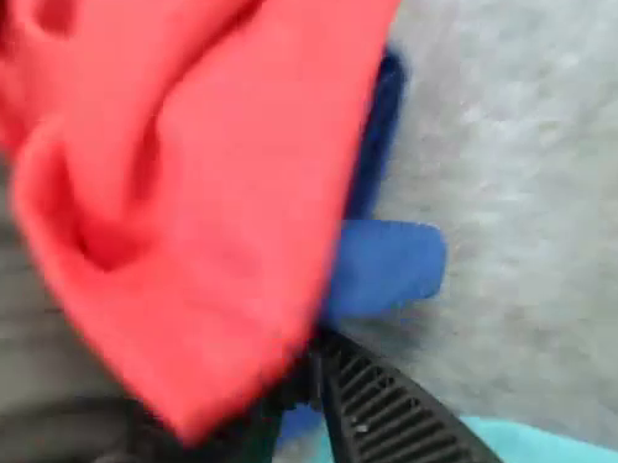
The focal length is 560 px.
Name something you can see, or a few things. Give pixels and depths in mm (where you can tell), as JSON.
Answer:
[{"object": "blue shirt", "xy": [385, 264]}, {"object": "red shirt", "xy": [182, 152], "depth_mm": 99}]

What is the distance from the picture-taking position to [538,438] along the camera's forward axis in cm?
16.4

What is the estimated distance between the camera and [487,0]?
17.1cm

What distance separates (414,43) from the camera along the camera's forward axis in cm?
17.0

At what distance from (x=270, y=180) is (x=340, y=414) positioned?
1.64 inches

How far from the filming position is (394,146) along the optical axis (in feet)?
0.555

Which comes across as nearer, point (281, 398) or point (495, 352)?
point (281, 398)

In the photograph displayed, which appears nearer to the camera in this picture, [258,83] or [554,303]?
[258,83]

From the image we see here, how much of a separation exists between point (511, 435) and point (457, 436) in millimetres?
89

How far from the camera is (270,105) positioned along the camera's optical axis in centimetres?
10.1

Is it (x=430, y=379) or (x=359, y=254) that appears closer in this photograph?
(x=359, y=254)

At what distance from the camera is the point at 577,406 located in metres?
0.165

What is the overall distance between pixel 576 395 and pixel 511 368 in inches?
0.84

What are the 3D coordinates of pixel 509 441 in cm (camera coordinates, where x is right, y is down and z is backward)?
(5.9, 6.2, -16.4)

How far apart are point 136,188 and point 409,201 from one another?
9.0cm

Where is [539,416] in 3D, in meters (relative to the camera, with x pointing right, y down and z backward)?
(0.068, 0.055, -0.165)

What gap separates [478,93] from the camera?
170 mm

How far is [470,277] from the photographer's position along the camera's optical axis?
0.547 ft
